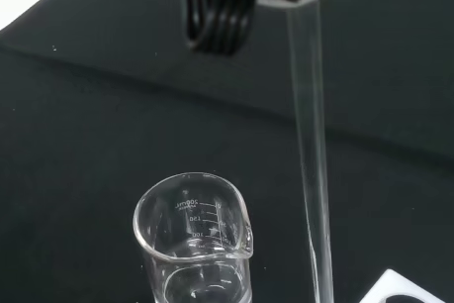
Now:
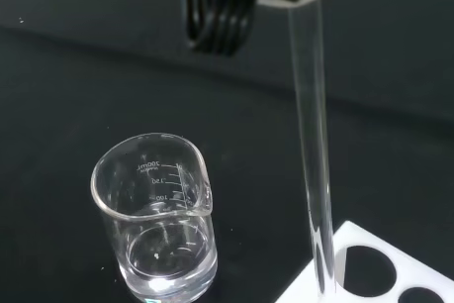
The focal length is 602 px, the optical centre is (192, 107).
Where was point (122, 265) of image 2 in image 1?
[158, 301]
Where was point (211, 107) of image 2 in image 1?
[242, 141]
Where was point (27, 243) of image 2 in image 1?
[61, 274]
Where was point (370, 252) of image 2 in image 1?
[412, 301]
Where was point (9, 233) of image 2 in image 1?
[44, 263]
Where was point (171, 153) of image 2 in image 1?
[210, 192]
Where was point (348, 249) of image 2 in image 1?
[389, 297]
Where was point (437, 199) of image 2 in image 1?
out of view
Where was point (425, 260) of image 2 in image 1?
out of view
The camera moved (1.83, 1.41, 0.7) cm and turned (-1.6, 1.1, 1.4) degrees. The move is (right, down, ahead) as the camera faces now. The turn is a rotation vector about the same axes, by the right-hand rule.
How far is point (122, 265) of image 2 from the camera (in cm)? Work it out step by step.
In image 1: (158, 301)
Lens distortion: small
Corrected for the turn = (158, 301) rotated by (1.6, -1.1, -1.4) degrees = (151, 284)
Parallax in x = 151 - 122 = 29 px
Pixels from centre = 151 - 192 = -41 px
Depth = (focal length × move right - pixels from centre × move ahead) / parallax = (602 × 1.83 - (-41) × 0.7) / 29 = (1101.66 - (-28.7)) / 29 = 1130.36 / 29 = 39.0 cm
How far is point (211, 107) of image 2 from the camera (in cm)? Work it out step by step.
In image 1: (242, 141)
Lens distortion: small
Corrected for the turn = (242, 141) rotated by (1.6, -1.1, -1.4) degrees = (231, 123)
Parallax in x = 231 - 211 = 20 px
Pixels from centre = 231 - 192 = 39 px
Depth = (focal length × move right - pixels from centre × move ahead) / parallax = (602 × 1.83 - 39 × 0.7) / 20 = (1101.66 - 27.3) / 20 = 1074.36 / 20 = 53.7 cm
